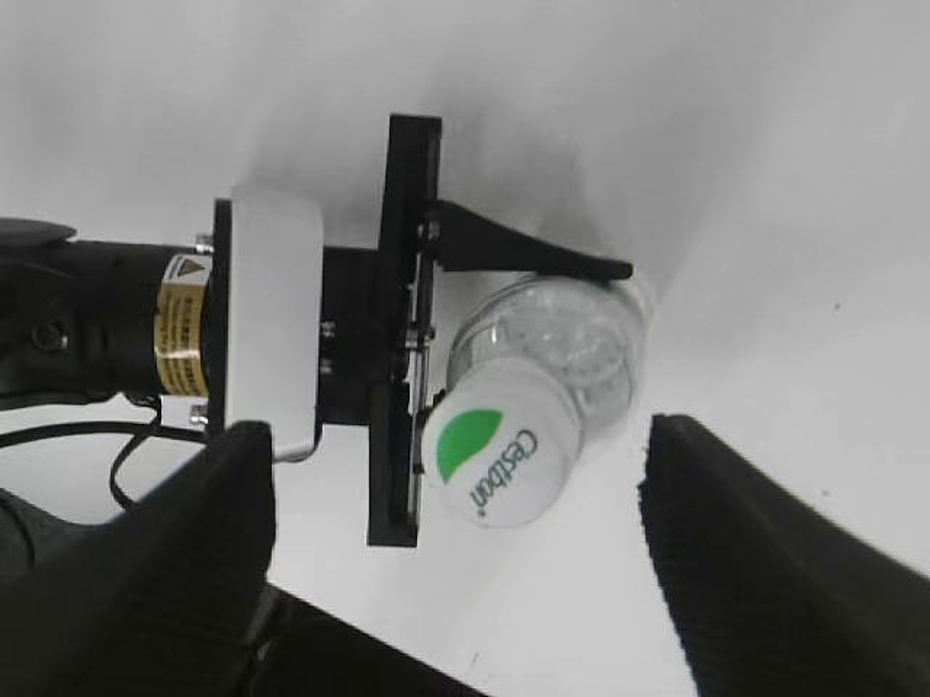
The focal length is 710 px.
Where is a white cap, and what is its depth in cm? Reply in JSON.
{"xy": [502, 439], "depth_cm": 14.8}
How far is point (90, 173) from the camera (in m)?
0.364
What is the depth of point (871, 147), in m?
0.288
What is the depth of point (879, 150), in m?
0.288
